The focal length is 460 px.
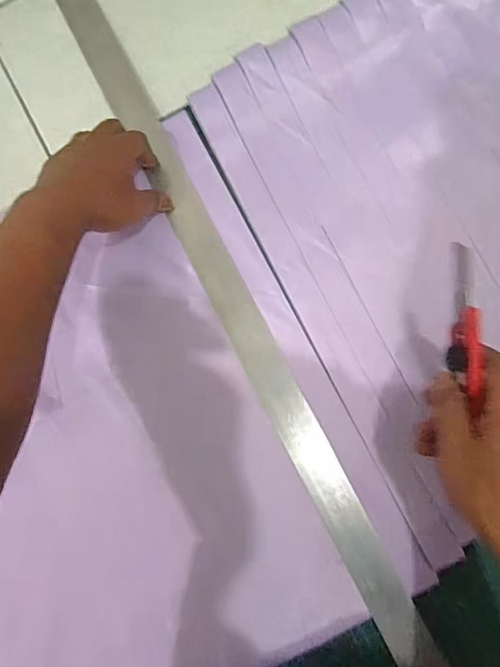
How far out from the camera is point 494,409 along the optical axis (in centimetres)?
31.9

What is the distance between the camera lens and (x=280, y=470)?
43.1cm

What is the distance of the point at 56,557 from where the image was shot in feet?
1.301

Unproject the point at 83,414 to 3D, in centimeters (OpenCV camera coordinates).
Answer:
(-15.9, 7.7, 42.8)

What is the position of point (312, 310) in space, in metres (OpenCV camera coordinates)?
(0.059, -0.022, 0.438)

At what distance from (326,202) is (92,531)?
380mm

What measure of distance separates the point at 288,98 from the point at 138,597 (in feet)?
1.618

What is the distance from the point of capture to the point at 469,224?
0.439 meters

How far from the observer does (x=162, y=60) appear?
47.9cm

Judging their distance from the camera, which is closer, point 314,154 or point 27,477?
point 27,477

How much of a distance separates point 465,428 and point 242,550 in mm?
231

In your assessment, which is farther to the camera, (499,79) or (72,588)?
(499,79)

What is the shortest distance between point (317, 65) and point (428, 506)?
1.406 ft

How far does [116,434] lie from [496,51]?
20.46 inches

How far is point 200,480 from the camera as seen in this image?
0.436 meters

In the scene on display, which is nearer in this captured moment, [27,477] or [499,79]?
[27,477]

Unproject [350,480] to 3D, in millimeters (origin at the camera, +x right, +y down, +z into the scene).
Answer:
(91, 135, 422)

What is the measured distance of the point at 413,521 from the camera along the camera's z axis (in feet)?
1.340

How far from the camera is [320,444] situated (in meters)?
0.429

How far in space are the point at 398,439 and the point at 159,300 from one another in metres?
0.259

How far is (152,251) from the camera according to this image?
456 mm
